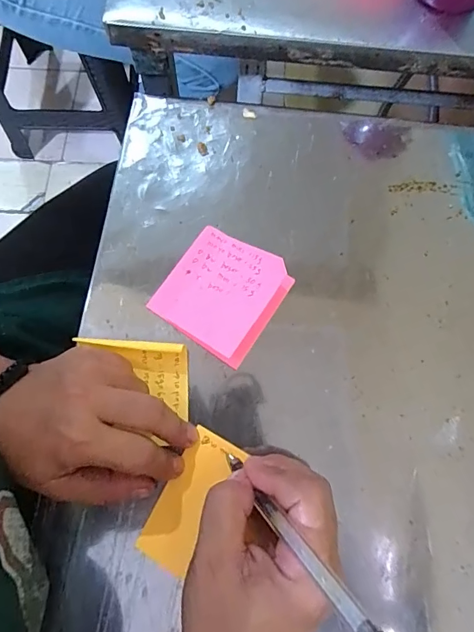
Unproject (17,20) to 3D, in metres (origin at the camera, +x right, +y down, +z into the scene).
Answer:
(-0.321, -0.430, 0.565)

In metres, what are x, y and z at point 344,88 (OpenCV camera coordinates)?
(0.120, -0.256, 0.450)

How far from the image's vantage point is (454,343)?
30.6cm

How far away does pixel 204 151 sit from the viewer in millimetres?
331

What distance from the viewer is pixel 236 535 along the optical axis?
22.8cm

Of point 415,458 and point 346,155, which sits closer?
point 415,458

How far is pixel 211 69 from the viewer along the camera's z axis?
1.943 feet

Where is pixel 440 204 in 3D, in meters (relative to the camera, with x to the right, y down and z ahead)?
(0.158, -0.088, 0.327)

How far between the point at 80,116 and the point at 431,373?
3.120 feet

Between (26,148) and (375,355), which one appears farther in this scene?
(26,148)

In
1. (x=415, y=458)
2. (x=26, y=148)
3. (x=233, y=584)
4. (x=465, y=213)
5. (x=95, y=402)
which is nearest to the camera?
(x=233, y=584)

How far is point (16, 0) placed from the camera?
0.54 metres

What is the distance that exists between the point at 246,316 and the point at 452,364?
146 millimetres

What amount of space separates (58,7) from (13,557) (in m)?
0.66

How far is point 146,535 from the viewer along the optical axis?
0.923 ft

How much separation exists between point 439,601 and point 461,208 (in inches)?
10.02

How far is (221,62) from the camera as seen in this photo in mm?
580

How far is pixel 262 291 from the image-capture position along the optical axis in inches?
11.25

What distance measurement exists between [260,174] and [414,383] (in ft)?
0.61

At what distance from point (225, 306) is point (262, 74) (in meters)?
0.30

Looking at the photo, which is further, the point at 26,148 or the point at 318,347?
the point at 26,148

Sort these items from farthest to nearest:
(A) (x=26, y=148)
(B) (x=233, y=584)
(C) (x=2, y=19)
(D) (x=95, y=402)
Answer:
(A) (x=26, y=148) → (C) (x=2, y=19) → (D) (x=95, y=402) → (B) (x=233, y=584)

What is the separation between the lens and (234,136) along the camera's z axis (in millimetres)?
336
